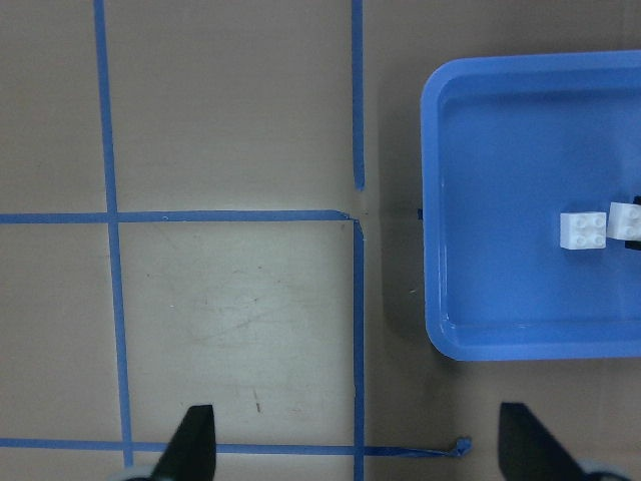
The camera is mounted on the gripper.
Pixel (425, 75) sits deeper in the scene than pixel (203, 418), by 29 centimeters.
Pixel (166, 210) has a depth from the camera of 45 centimeters.
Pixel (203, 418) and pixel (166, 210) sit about 35 centimeters from each other.
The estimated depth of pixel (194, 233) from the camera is 45 centimeters.
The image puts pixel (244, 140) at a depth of 44 centimeters.
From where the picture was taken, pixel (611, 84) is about 41 centimeters away.
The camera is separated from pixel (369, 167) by 44 centimeters.
